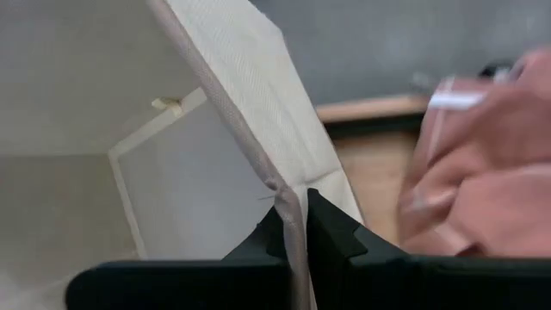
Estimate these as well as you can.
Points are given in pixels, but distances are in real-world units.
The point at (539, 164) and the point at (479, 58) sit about 13.5 centimeters from each other.
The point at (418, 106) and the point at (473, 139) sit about 6.4 centimeters from each other.
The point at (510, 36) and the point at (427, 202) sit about 21.6 centimeters from each other.
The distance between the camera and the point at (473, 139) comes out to 28.7 centimeters.
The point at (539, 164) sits 25.2 centimeters from the camera.
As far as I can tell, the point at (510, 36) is 31.2 centimeters from the camera.
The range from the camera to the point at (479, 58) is 31.6 centimeters.
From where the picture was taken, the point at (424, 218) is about 28.7 centimeters away.
